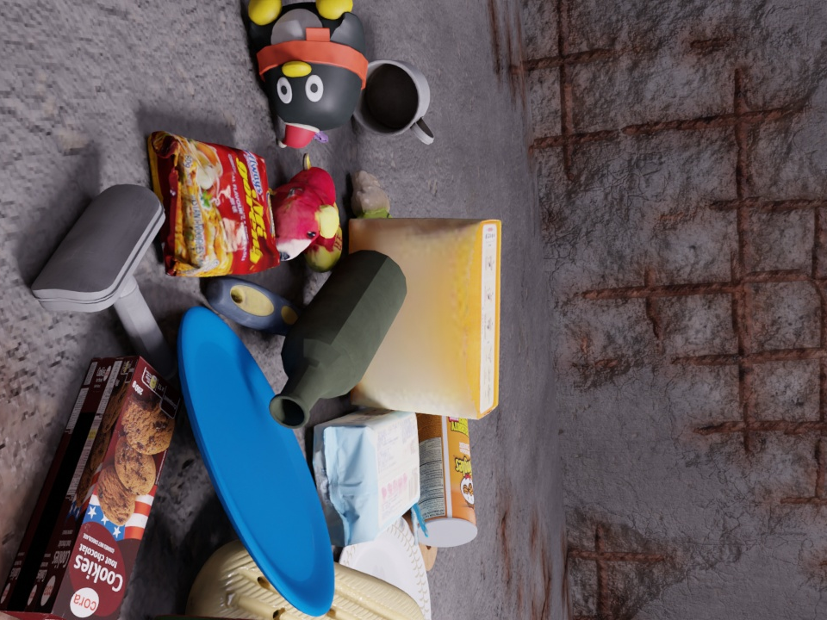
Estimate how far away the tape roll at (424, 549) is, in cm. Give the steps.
Opposite edges: (406, 513), (431, 571)
Real size ≈ 8.1 cm
Size in the image = √((431 - 406)² + (571 - 513)²) = 63 px
Focal length ≈ 790 px
Depth = focal length × real size / size in the image = 790 × 8.1 / 63 = 101.6 cm
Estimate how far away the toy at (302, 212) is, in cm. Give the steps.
Opposite edges: (307, 153), (320, 271)
Real size ≈ 10.5 cm
Size in the image = √((320 - 307)² + (271 - 153)²) = 119 px
Depth = focal length × real size / size in the image = 790 × 10.5 / 119 = 69.7 cm
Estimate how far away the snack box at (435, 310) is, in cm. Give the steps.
Opposite edges: (425, 218), (425, 414)
Real size ≈ 19.8 cm
Size in the image = 414 - 218 = 196 px
Depth = focal length × real size / size in the image = 790 × 19.8 / 196 = 79.8 cm
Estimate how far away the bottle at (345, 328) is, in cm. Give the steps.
Opposite edges: (395, 261), (275, 421)
Real size ≈ 16.8 cm
Size in the image = √((395 - 275)² + (421 - 261)²) = 200 px
Depth = focal length × real size / size in the image = 790 × 16.8 / 200 = 66.4 cm
